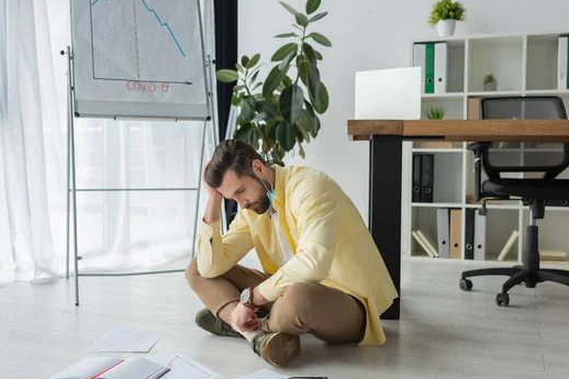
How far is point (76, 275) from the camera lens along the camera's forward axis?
8.41 ft

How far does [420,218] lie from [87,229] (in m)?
2.17

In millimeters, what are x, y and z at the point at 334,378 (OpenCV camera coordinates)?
(141, 534, 1718)

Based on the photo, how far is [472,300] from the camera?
9.01 ft

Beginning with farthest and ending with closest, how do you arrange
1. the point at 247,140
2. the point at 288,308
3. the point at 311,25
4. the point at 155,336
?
the point at 311,25 > the point at 247,140 > the point at 155,336 > the point at 288,308

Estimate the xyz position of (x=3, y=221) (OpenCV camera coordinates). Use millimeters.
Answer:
(-1369, 155, 2934)

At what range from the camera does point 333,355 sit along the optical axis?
192 cm

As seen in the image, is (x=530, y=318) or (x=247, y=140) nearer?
(x=530, y=318)

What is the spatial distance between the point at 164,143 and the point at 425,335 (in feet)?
7.32

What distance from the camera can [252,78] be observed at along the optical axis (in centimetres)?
374

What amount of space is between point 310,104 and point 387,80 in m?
1.22

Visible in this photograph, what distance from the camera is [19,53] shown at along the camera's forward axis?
2961 millimetres

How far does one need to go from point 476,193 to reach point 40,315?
2.07 m

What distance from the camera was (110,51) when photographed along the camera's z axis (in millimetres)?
2723

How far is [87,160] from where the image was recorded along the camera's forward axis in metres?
3.35

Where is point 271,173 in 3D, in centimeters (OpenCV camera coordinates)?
(-4, -5, 196)

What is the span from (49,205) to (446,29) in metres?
2.59

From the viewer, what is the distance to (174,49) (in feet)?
9.41

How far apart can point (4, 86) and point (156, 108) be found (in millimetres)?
774

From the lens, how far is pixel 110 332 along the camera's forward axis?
2142mm

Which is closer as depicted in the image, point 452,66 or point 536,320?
point 536,320

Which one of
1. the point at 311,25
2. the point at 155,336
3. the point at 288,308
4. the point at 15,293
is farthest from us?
the point at 311,25
